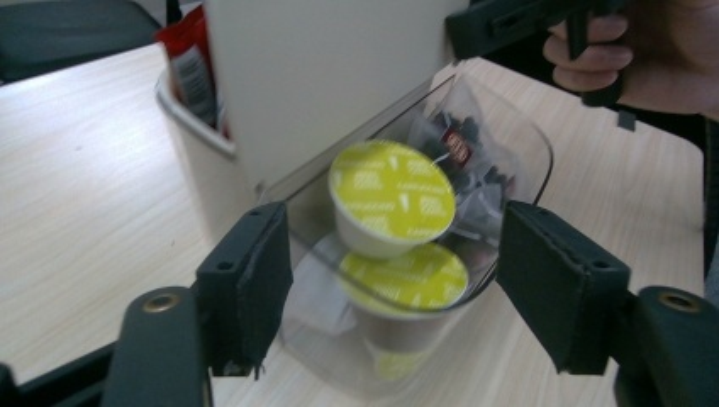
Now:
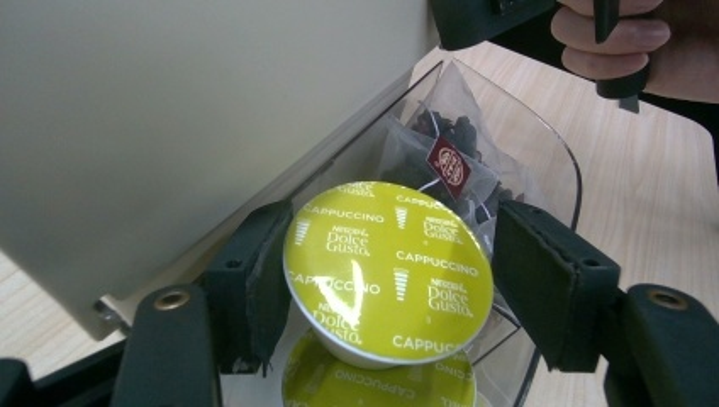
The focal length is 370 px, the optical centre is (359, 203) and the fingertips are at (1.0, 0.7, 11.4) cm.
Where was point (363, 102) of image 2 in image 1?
[395, 102]
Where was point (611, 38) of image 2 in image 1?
[584, 58]
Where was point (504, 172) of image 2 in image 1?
[499, 158]
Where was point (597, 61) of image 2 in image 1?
[578, 77]
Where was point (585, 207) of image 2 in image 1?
[579, 206]
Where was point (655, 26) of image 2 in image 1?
[622, 51]
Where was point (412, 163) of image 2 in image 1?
[430, 145]
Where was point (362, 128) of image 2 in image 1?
[395, 116]
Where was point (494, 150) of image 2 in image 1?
[492, 142]
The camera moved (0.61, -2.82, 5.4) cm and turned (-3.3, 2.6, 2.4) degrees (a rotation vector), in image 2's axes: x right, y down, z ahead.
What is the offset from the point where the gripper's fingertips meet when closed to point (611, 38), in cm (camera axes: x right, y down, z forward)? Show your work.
Match in image 1: (584, 58)
Lens distortion: small
Without the rotation = (584, 58) rotated by (3.3, -2.6, -2.4) degrees = (560, 28)
Shift in x = 560 - 611 = -51 px
Pixels from centre = 560 - 359 = 201 px
Depth = (focal length * move right - pixels from centre * move ahead) / shift = (370 * 0.61 - 201 * 5.4) / (-51) = (225.7 - 1085.4) / (-51) = -859.7 / (-51) = 16.9 cm
Right of the camera ~ 11.7 cm
Down from the camera ~ -7.7 cm
Offset = (right, down, depth) - fingertips = (11.7, -7.7, 16.9) - (1.0, 0.7, 11.4) = (10.7, -8.4, 5.5) cm
If I closed now, would that point be between the fingertips? no
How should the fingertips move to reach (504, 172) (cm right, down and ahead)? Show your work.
Match in image 1: (499, 158)
Lens distortion: small
Without the rotation = (499, 158) rotated by (3.3, -2.6, -2.4) degrees = (479, 132)
Shift in y = 132 - 172 = -40 px
Pixels from centre = 132 - 203 = -71 px
Depth = (focal length * move down - pixels from centre * move ahead) / shift = (370 * (-2.82) - (-71) * 5.4) / (-40) = (-1043.4 - (-383.4)) / (-40) = -660 / (-40) = 16.5 cm
Right of the camera = (x - centre x) * depth / focal length = (504 - 359) * 16.5 / 370 = 6.5 cm
Down from the camera = (y - centre y) * depth / focal length = (172 - 203) * 16.5 / 370 = -1.4 cm
Offset = (right, down, depth) - fingertips = (6.5, -1.4, 16.5) - (1.0, 0.7, 11.4) = (5.5, -2.1, 5.1) cm
If I closed now, would that point be between the fingertips? no
